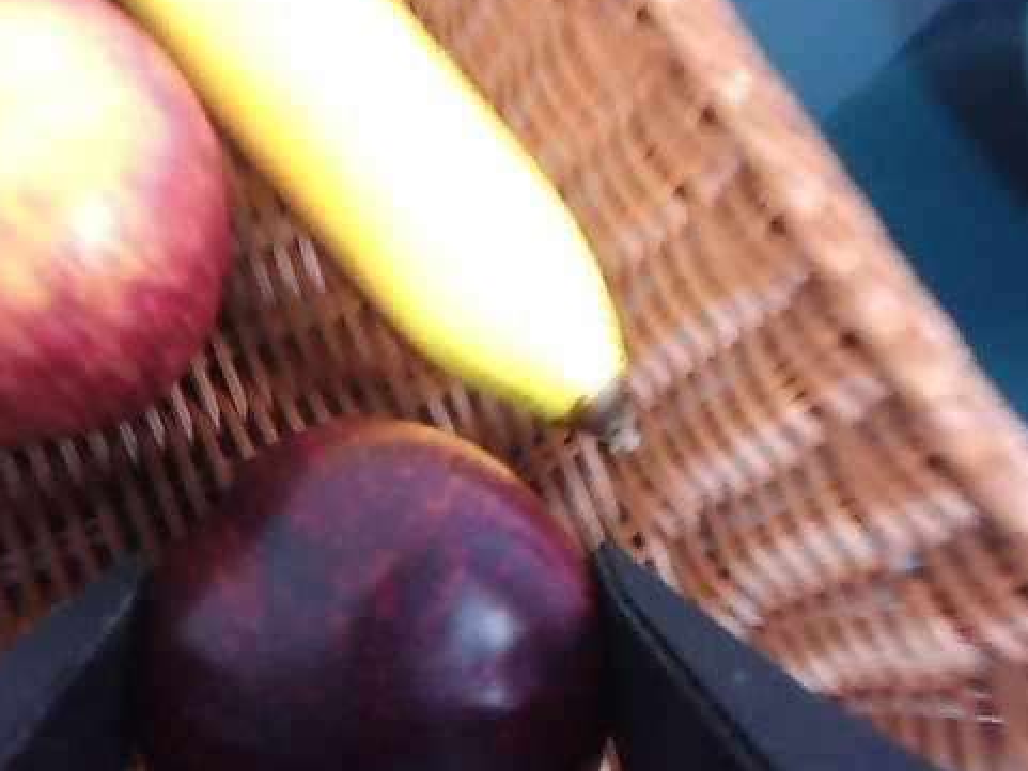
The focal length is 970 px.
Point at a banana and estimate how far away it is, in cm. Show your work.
Position in the image: (413, 184)
Endpoints: (266, 173), (431, 37)
Span in pixels = √((431 − 266)² + (173 − 37)²) = 214 px
Actual span ≈ 3.7 cm
Distance from the camera = focal length × actual span / span in pixels = 970 × 3.7 / 214 = 16.8 cm
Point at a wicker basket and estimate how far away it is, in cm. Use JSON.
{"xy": [832, 481], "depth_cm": 15.0}
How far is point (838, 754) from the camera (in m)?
0.08
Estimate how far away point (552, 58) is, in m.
0.18
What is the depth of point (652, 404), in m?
0.17
